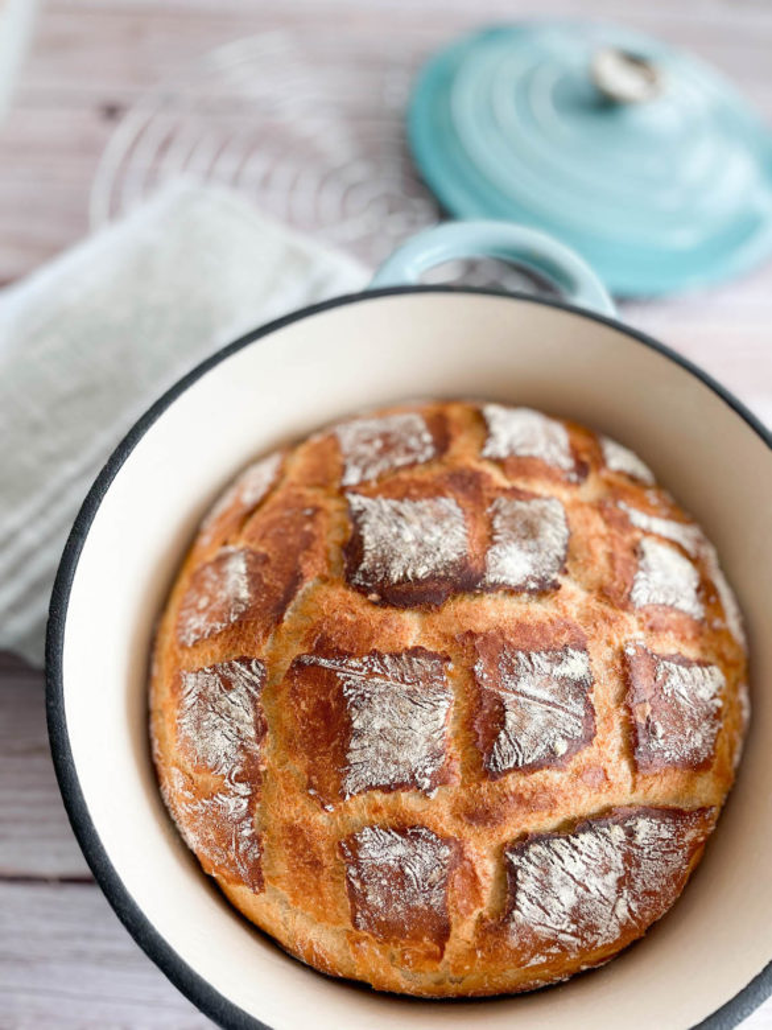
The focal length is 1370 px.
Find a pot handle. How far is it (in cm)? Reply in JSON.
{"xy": [504, 250], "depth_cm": 54.9}
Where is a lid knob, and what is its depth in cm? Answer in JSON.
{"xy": [626, 75], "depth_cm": 74.7}
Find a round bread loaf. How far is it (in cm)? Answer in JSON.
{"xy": [451, 699], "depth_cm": 47.3}
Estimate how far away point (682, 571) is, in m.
0.518
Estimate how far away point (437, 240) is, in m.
0.540
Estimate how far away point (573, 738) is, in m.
0.473
